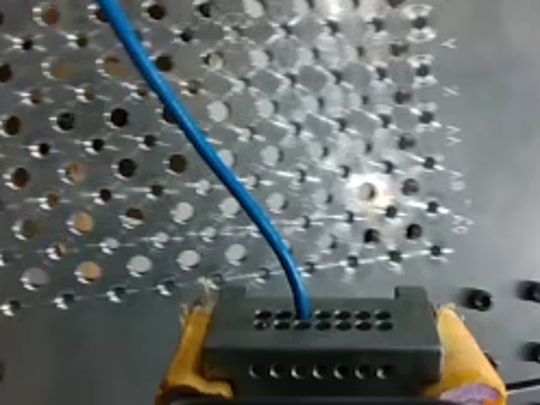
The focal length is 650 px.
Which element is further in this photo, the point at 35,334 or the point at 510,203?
the point at 510,203

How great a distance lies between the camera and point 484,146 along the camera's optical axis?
29.3 cm

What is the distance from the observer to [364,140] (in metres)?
0.28

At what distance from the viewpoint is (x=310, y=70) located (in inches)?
10.93

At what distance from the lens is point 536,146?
0.976 ft

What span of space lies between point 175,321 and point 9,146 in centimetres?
9.4

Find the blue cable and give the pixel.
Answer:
(207,146)

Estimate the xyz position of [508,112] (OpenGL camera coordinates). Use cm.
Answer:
(10.8, 4.1, -29.4)

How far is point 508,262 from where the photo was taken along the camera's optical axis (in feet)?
0.98

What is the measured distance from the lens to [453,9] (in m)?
0.29

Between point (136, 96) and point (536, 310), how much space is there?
20.5cm

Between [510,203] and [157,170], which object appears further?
[510,203]

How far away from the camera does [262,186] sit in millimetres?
277

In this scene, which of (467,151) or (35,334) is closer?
(35,334)

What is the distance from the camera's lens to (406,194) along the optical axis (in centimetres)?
28.9

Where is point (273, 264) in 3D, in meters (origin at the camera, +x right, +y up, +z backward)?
(0.001, -0.027, -0.281)

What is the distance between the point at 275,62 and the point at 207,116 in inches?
1.42
